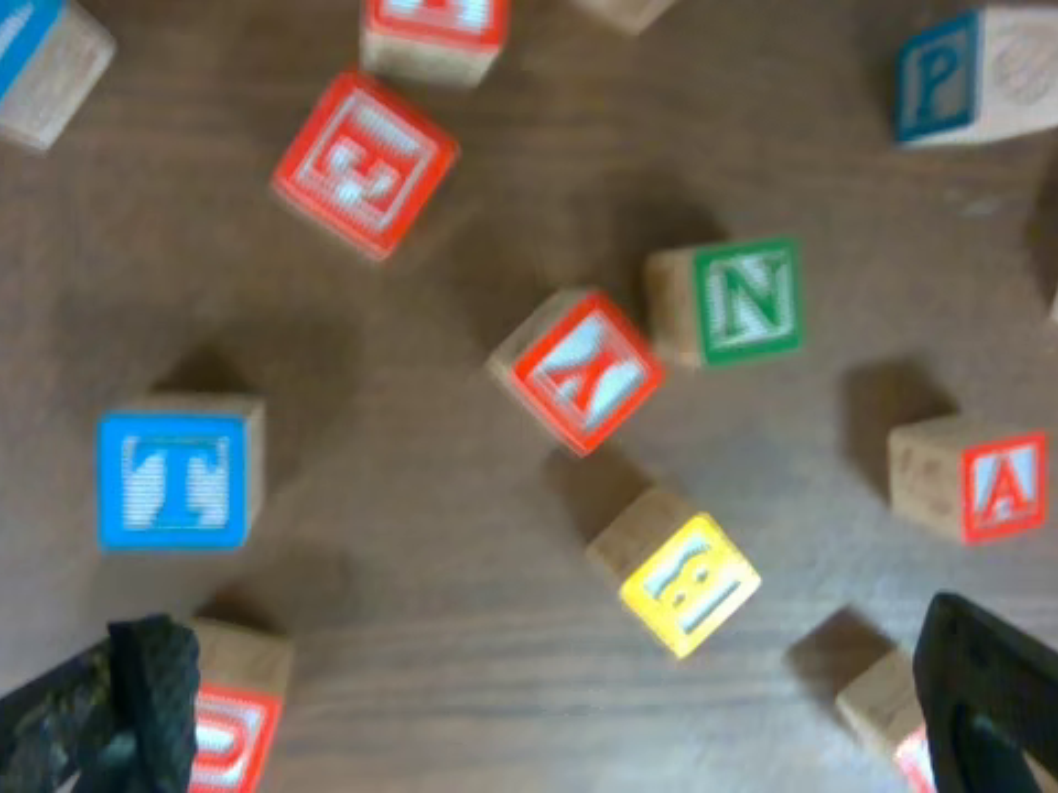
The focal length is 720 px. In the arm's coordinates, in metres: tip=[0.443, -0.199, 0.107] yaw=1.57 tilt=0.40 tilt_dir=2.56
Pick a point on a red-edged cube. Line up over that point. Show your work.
Red-edged cube: pixel (433, 40)
Where the gripper would land: (441, 465)
Gap right in the image ≈ -0.005 m
Gap up in the image ≈ 0.104 m
Image right, in the arm's axes = (cos(yaw), sin(yaw)) = (cos(1.57), sin(1.57)) = (0.001, 1.000)
Image up, in the arm's axes = (-sin(yaw), cos(yaw)) = (-1.000, 0.001)
Move = gap right × image right + gap up × image up = -0.005 × (0.001, 1.000) + 0.104 × (-1.000, 0.001) = (-0.104, -0.005) m
Goal = tip + move = (0.443, -0.199) + (-0.104, -0.005) = (0.339, -0.204) m
Length of the move = √((-0.104)² + (-0.005)²) = 0.104 m
Lined up before moving (within 0.02 m)? 0.104 ≥ 0.02, so no
